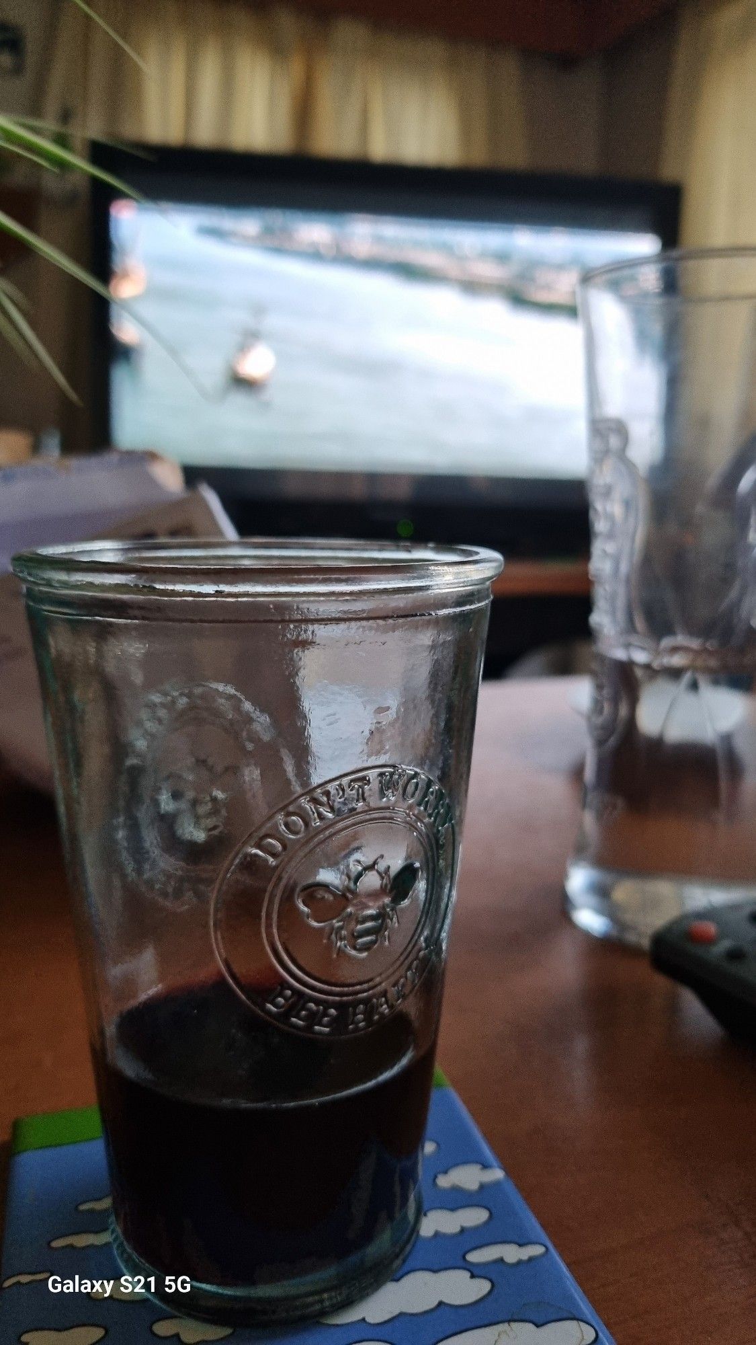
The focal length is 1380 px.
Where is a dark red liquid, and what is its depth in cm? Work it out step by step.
Position in the image: (252, 1146)
Edges: (107, 1124), (418, 1151)
Apparent span = √((418 - 107)² + (1151 - 1124)²) = 312 px
True span ≈ 5.6 cm
Distance = focal length · true span / apparent span = 1380 · 5.6 / 312 = 24.8 cm
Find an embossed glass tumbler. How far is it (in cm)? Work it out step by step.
Position in the image: (263, 890)
Edges: (257, 541), (268, 1321)
Apparent span = √((268 - 257)² + (1321 - 541)²) = 780 px
True span ≈ 13.9 cm
Distance = focal length · true span / apparent span = 1380 · 13.9 / 780 = 24.6 cm
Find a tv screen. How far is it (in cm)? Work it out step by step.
Position in the image: (359, 335)
Edges: (97, 302), (581, 367)
Apparent span = √((581 - 97)² + (367 - 302)²) = 488 px
True span ≈ 64.8 cm
Distance = focal length · true span / apparent span = 1380 · 64.8 / 488 = 183.2 cm
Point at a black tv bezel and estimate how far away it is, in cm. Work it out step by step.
Position in the image: (409, 196)
Edges: (99, 144), (586, 515)
Apparent span = √((586 - 99)² + (515 - 144)²) = 612 px
True span ≈ 80.7 cm
Distance = focal length · true span / apparent span = 1380 · 80.7 / 612 = 182.0 cm
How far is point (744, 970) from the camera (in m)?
0.337
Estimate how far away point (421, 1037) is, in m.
0.261
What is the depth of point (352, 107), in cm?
199.0
